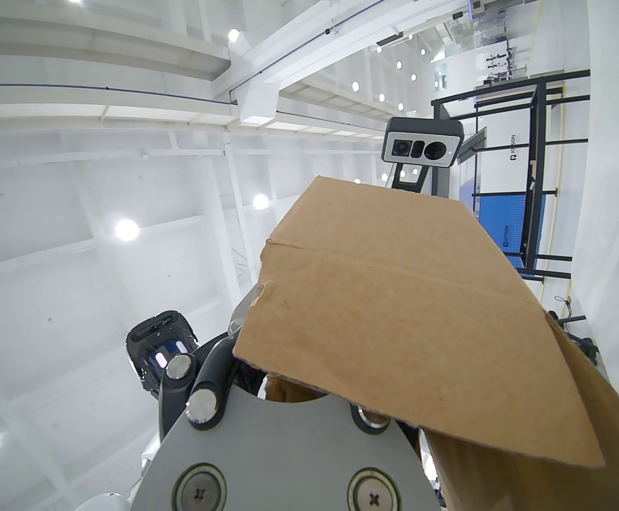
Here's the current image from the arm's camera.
[request] How far from the camera would you say the spot at pixel column 397, row 28 is? Give it in metres. Number only.
[reply] 2.81
[request] How far is the spot at pixel column 120, row 167 from me, looking through this camera? Give it in metres. Number only.
[reply] 3.11
[request] What's the depth of the spot at pixel column 72, row 304 in this frame? Give it in metres. Number only.
[reply] 3.04
